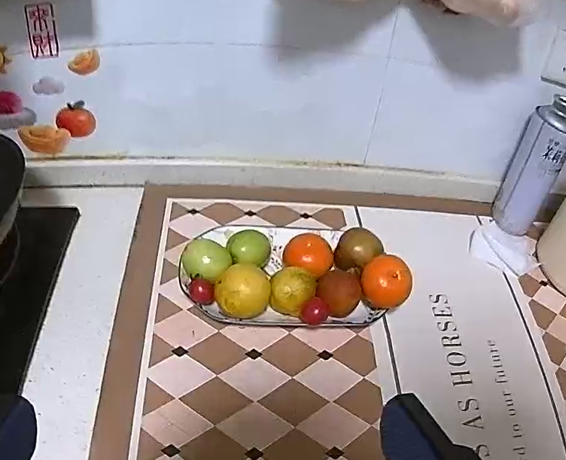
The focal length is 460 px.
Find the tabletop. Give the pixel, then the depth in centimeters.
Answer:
(82, 282), 54.6 centimeters

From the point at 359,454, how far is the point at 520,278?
0.400m

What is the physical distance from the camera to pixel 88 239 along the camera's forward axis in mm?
601

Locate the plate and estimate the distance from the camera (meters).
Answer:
(211,311), 0.514 meters

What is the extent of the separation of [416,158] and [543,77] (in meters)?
0.261

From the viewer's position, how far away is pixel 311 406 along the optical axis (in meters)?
0.467

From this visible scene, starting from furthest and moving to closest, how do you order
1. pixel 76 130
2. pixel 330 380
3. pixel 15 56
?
pixel 76 130 > pixel 15 56 > pixel 330 380

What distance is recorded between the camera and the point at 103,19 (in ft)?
1.713

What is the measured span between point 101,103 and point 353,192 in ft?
1.356

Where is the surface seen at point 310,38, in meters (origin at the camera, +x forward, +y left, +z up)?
(0.576, -0.043, 0.253)

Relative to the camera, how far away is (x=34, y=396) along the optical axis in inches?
16.56

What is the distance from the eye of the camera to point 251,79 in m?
0.611

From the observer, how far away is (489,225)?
733mm

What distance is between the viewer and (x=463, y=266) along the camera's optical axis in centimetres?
65.5

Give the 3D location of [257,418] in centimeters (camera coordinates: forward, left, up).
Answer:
(44.7, 2.2, -19.4)

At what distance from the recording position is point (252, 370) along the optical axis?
48.9 cm

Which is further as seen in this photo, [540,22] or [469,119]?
[469,119]

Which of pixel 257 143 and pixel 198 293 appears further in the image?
pixel 257 143

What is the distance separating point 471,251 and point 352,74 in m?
0.318
